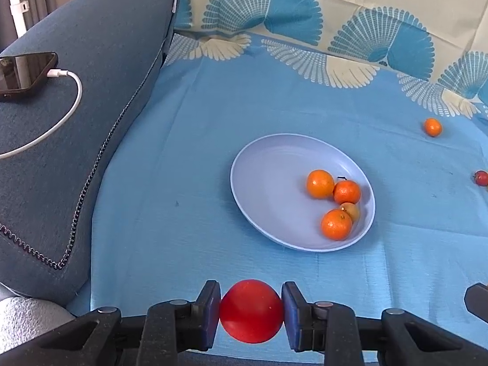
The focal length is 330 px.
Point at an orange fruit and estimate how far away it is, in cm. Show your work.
Position in the image: (318, 183)
Edges: (320, 169), (320, 198)
Size in the image = 198 − 169 = 29 px
Physical size ≈ 3.7 cm
Depth = focal length × physical size / size in the image = 330 × 3.7 / 29 = 42.1 cm
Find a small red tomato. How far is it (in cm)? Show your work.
Position in the image: (251, 307)
Edges: (251, 279), (251, 343)
Size in the image = 343 − 279 = 64 px
Physical size ≈ 2.8 cm
Depth = focal length × physical size / size in the image = 330 × 2.8 / 64 = 14.4 cm
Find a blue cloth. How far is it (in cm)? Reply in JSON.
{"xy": [170, 228], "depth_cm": 37.1}
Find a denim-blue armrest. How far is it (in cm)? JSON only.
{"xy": [9, 224], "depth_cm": 21.8}
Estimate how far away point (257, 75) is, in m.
0.587
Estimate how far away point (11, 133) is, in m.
0.234
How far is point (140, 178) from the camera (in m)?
0.396
